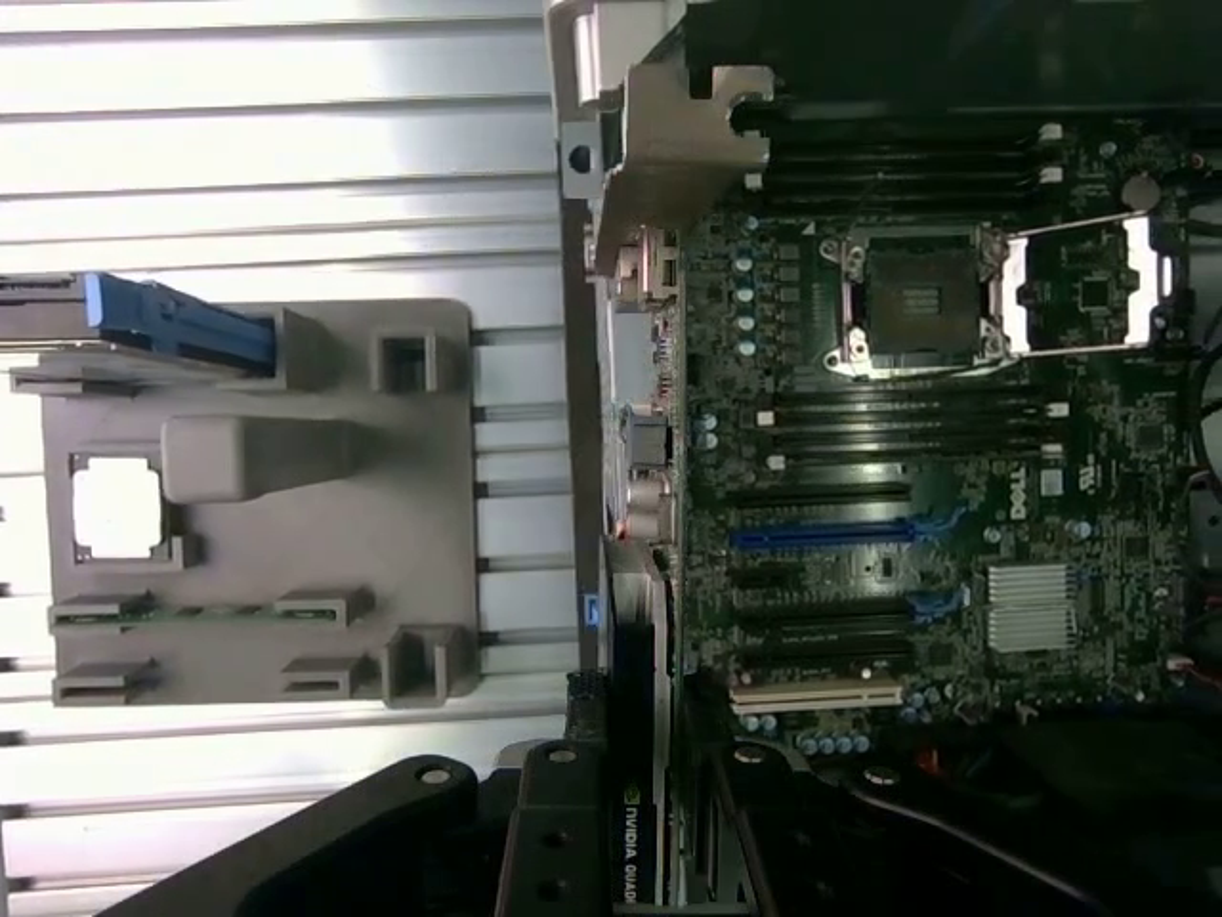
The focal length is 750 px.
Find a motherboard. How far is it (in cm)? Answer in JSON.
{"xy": [923, 335], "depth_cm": 37.9}
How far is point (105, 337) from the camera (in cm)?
23.7
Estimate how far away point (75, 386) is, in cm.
34.5
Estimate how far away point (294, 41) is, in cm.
38.2
